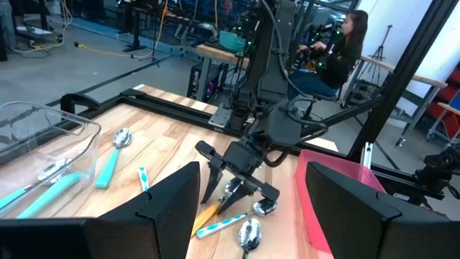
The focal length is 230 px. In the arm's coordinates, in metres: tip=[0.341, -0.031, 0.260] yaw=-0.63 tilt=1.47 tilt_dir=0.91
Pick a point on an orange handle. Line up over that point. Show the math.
Orange handle: pixel (210, 211)
Spot straight below the gripper: below the picture
Gap right in the picture ≈ 0.016 m
Gap up in the picture ≈ 0.229 m
Picture right, in the arm's axes = (cos(yaw), sin(yaw)) = (cos(-0.63), sin(-0.63)) = (0.808, -0.589)
Picture up, in the arm's axes = (-sin(yaw), cos(yaw)) = (0.589, 0.808)
Move = gap right × picture right + gap up × picture up = 0.016 × (0.808, -0.589) + 0.229 × (0.589, 0.808) = (0.148, 0.176) m
New position = tip + move = (0.341, -0.031) + (0.148, 0.176) = (0.489, 0.145) m
Length of the move = √(0.148² + 0.176²) = 0.230 m
Lined up to begin with (within 0.02 m)? 0.230 ≥ 0.02, so no
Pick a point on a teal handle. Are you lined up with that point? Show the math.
Teal handle: pixel (104, 178)
Spot straight below the gripper: below the picture
Gap right in the picture ≈ -0.185 m
Gap up in the picture ≈ 0.252 m
Picture right, in the arm's axes = (cos(yaw), sin(yaw)) = (cos(-0.63), sin(-0.63)) = (0.808, -0.589)
Picture up, in the arm's axes = (-sin(yaw), cos(yaw)) = (0.589, 0.808)
Move = gap right × picture right + gap up × picture up = -0.185 × (0.808, -0.589) + 0.252 × (0.589, 0.808) = (-0.001, 0.313) m
New position = tip + move = (0.341, -0.031) + (-0.001, 0.313) = (0.340, 0.282) m
Length of the move = √((-0.001)² + 0.313²) = 0.313 m
Lined up (within 0.02 m)? 0.313 ≥ 0.02, so no
